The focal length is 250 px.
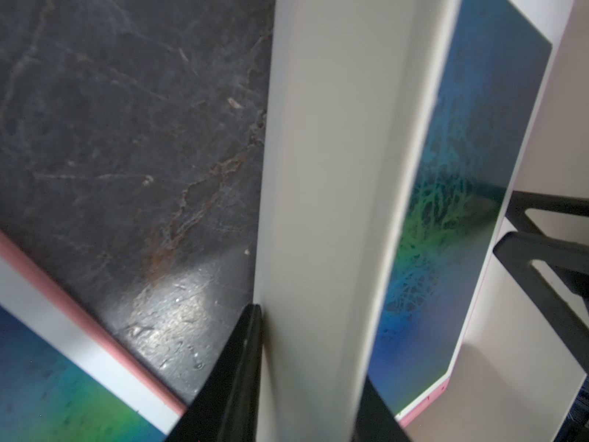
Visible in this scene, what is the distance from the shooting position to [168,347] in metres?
0.100

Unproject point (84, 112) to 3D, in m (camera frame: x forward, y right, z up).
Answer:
(0.072, -0.064, 0.031)

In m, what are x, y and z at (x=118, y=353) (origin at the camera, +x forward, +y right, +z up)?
(0.091, -0.066, -0.046)

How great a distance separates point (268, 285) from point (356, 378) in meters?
0.044

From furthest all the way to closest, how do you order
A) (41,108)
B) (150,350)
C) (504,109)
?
(504,109), (150,350), (41,108)

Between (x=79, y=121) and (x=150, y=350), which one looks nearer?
(x=79, y=121)

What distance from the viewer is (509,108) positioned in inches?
4.98

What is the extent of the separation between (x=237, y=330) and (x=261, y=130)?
0.072 meters

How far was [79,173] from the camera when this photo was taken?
0.074 m

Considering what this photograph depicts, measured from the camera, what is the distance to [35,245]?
0.237 ft

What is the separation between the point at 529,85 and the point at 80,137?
19.8 centimetres

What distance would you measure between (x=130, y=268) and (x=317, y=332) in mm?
69

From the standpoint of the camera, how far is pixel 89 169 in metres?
0.075

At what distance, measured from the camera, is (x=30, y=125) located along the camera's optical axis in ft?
0.218

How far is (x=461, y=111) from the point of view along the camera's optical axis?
0.109 m

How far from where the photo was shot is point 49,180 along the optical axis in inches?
2.79

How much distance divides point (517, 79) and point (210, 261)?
6.44 inches

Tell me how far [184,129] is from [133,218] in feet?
0.113

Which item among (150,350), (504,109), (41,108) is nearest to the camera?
(41,108)

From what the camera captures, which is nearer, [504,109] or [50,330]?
[50,330]

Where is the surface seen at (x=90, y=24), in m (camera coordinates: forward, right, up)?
(0.068, -0.060, 0.054)

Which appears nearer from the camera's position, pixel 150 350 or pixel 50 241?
pixel 50 241

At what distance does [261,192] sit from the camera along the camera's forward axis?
10.2cm
